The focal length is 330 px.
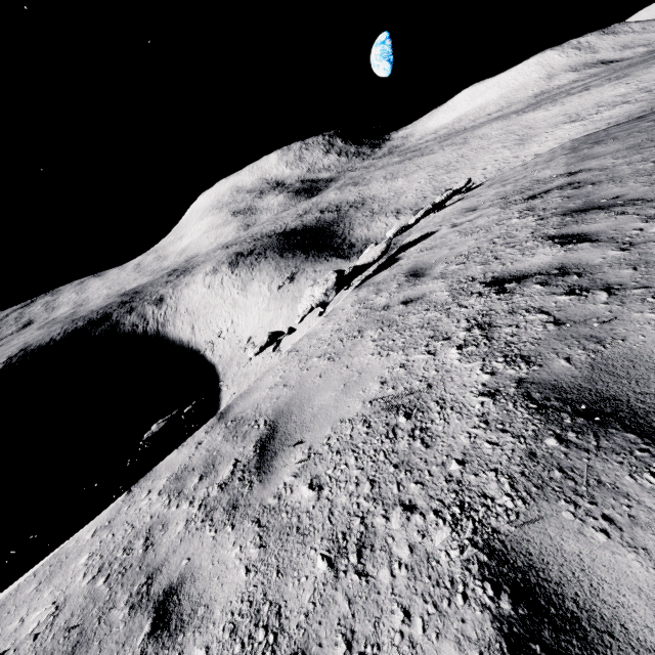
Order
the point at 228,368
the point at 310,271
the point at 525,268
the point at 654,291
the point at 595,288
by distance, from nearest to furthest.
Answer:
the point at 654,291
the point at 595,288
the point at 525,268
the point at 228,368
the point at 310,271

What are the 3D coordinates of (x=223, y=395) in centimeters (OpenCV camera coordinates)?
(-1590, 1042, 5012)

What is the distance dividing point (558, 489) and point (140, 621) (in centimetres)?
251

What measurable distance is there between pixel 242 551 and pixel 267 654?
2.26 feet

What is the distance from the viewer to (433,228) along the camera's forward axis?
9086 mm

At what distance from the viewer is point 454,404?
2314 mm

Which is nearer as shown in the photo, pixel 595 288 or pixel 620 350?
pixel 620 350

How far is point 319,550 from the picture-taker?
183 centimetres

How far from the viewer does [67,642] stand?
2125 mm

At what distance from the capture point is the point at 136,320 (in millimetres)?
72125

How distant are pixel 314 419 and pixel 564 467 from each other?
200cm

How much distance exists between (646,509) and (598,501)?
151mm

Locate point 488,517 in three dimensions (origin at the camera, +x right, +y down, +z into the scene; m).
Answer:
(0.75, 0.88, 1.52)

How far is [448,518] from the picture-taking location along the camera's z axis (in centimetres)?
161

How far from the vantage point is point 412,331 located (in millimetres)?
3779

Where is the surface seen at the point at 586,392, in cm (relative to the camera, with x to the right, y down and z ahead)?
(152, 38, 192)

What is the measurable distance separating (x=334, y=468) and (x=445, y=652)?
1252 millimetres

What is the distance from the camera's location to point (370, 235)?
2704 inches

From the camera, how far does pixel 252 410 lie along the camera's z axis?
407 centimetres

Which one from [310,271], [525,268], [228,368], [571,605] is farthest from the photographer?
[310,271]

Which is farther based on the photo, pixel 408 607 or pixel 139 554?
pixel 139 554

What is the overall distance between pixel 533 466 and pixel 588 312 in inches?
62.1

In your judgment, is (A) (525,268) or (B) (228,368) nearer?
(A) (525,268)
